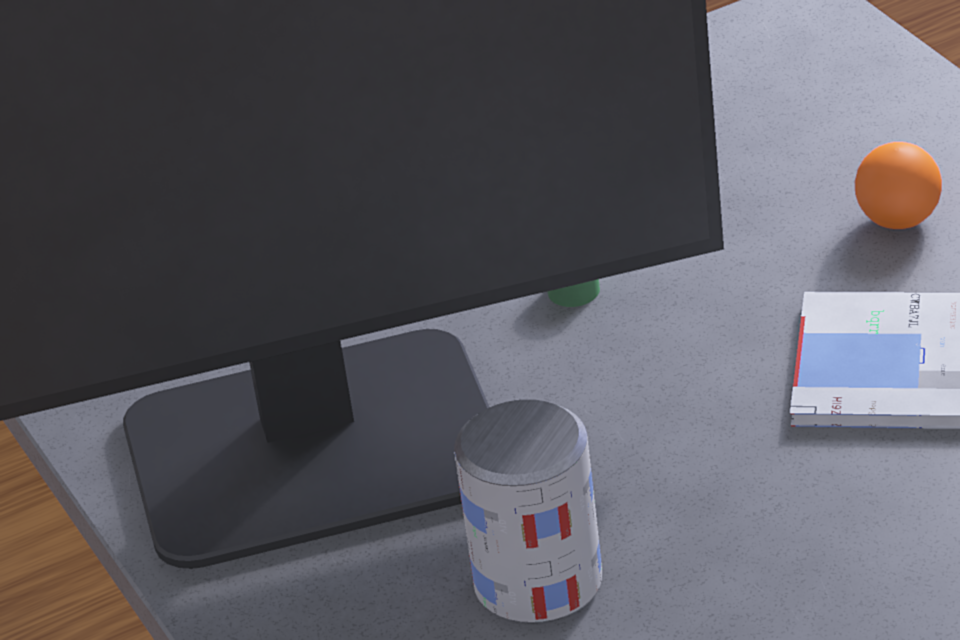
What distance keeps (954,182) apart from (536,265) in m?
0.350

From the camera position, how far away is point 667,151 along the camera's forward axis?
5.952 feet

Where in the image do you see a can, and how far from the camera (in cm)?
(529, 510), 167.9 cm

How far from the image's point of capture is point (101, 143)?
1.716 meters

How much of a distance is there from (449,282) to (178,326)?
0.538 ft

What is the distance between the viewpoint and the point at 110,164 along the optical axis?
172.5 centimetres

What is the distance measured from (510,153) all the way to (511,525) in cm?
23.4

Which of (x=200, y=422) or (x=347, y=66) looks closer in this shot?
(x=347, y=66)

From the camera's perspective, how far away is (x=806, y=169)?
2.068 meters

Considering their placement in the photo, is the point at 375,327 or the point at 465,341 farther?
the point at 465,341

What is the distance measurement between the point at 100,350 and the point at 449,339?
25.0cm

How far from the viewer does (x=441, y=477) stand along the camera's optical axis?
6.009 ft

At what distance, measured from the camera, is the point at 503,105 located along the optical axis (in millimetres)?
1767

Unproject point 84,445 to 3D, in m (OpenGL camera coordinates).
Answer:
(-0.247, -0.078, -1.910)

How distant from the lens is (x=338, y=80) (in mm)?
1731

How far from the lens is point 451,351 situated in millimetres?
1931

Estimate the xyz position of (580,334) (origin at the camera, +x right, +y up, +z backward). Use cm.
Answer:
(6.4, -0.9, -194.7)

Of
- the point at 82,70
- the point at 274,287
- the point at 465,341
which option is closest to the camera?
the point at 82,70
